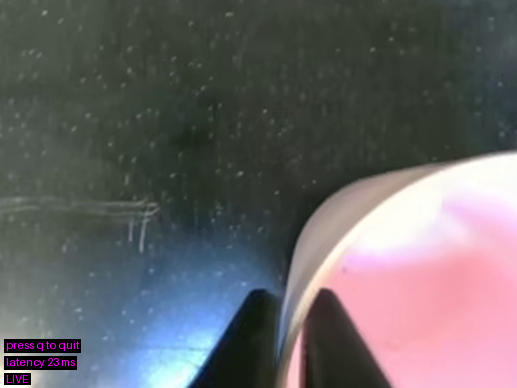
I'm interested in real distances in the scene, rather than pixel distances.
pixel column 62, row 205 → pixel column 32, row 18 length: 4.9 centimetres.
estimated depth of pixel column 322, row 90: 16.4 centimetres.
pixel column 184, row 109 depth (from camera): 15.5 centimetres.
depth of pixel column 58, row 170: 15.0 centimetres.
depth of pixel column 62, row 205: 15.1 centimetres.
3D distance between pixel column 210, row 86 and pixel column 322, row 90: 3.3 centimetres.
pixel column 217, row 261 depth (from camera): 16.3 centimetres.
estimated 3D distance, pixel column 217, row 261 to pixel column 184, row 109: 4.4 centimetres.
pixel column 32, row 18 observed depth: 14.4 centimetres.
